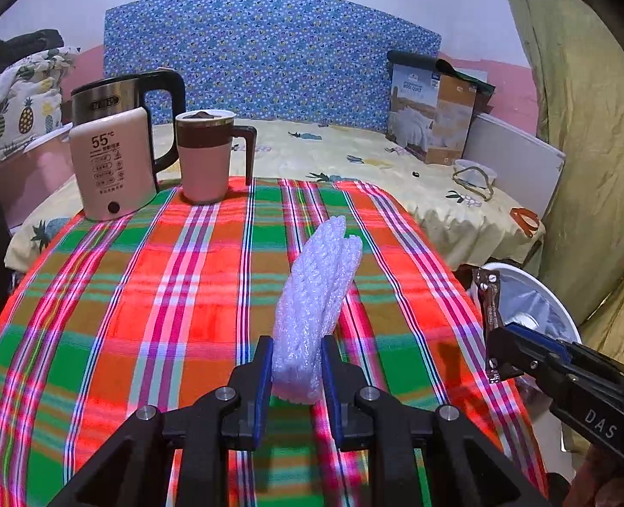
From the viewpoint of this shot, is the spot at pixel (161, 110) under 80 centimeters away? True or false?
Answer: false
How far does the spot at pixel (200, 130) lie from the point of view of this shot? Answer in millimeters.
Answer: 307 millimeters
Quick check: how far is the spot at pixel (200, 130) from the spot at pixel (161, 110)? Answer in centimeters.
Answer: 119.6 centimeters
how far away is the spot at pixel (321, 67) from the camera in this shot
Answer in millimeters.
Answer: 1192 millimeters
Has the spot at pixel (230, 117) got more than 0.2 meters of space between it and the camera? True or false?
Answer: true
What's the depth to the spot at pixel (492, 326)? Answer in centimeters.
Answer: 14.1 centimeters
